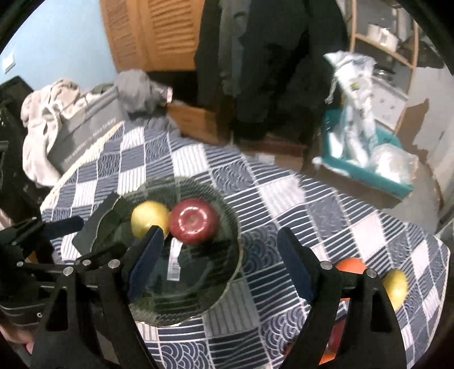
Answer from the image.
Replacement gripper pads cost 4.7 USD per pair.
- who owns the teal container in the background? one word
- Unknown
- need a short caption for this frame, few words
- Gripper over fruit on patterned fabric
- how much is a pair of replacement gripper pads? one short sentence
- A pair of replacement gripper pads costs 4.7 USD.
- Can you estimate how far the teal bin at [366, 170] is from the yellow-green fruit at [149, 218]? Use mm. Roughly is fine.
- 510mm
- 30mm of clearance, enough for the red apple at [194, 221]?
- no
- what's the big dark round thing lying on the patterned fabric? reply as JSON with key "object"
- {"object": "pan"}
